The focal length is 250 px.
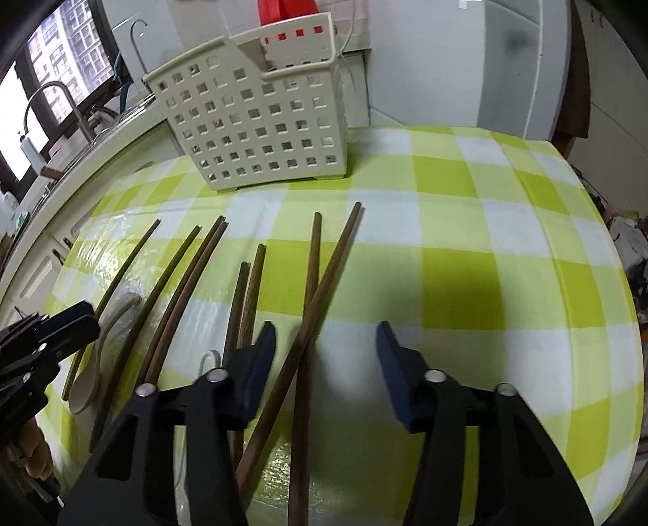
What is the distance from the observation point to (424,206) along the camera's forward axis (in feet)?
0.592

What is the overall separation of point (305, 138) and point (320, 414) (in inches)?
7.51

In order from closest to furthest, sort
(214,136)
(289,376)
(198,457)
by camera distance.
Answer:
(198,457), (289,376), (214,136)

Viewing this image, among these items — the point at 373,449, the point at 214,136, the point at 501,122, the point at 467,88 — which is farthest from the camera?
the point at 501,122

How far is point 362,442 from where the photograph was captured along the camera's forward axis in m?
0.104

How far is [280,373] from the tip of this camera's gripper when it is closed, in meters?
0.035

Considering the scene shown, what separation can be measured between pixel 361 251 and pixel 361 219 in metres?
0.030

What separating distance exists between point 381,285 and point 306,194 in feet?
0.353

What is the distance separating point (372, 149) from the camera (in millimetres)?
233

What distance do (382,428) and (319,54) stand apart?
283 millimetres

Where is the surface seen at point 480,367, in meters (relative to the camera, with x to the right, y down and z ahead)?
(0.086, 0.056, 0.112)

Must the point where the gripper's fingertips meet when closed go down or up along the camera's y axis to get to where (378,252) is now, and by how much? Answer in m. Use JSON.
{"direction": "up", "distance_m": 0.047}

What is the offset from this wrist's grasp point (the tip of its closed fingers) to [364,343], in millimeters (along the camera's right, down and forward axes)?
(21, 6, 5)

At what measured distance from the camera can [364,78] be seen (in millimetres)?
460

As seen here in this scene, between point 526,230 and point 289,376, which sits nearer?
point 289,376

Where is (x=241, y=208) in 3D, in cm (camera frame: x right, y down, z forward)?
(-7.7, -5.4, 21.5)

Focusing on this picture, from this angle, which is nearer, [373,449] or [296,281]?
[373,449]

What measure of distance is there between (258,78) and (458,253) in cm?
18.5

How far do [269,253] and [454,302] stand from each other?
0.429 ft

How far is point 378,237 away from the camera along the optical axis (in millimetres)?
172

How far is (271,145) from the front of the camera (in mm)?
184

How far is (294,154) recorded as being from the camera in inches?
7.59

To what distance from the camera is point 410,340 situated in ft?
0.426

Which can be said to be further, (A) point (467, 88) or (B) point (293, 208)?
(A) point (467, 88)

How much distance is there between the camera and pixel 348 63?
16.16 inches

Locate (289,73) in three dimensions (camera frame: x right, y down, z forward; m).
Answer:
(-0.024, -0.131, 0.129)

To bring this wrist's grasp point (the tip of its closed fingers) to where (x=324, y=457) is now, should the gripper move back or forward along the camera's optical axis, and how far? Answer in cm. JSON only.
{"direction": "back", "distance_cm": 2.7}
